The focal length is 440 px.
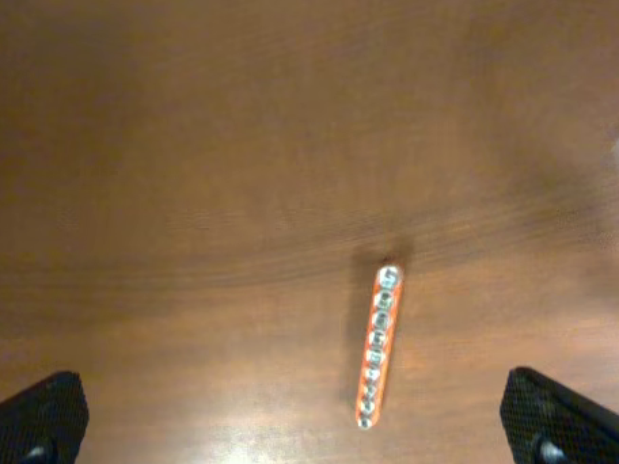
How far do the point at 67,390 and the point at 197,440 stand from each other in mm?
320

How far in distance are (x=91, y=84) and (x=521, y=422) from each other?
1.318ft

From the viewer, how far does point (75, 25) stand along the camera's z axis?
0.374 meters

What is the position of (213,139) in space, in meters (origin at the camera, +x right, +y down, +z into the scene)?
(-0.076, -0.074, 0.349)

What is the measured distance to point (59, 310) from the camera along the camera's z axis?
0.394 metres

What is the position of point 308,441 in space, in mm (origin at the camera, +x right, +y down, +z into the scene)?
(-1, 165, 345)

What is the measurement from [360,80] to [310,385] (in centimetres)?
23.3

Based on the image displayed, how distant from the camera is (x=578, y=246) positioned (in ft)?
0.961

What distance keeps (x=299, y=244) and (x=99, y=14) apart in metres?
0.260

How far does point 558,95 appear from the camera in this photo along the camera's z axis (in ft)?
0.955

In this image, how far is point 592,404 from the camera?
75mm

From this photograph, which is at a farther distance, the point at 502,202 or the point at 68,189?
the point at 68,189

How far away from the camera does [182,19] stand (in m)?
0.350

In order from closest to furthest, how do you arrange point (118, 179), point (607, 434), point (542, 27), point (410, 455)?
point (607, 434) < point (542, 27) < point (410, 455) < point (118, 179)

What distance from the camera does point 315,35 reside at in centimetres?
32.6

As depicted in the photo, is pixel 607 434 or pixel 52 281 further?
pixel 52 281

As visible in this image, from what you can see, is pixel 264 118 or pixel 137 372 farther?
pixel 137 372

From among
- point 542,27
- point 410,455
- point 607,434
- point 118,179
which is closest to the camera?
point 607,434

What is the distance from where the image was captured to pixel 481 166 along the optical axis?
0.998 feet

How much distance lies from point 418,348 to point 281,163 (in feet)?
0.559

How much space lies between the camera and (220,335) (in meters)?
0.357

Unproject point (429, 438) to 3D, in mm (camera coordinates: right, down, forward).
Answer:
(88, 152, 323)
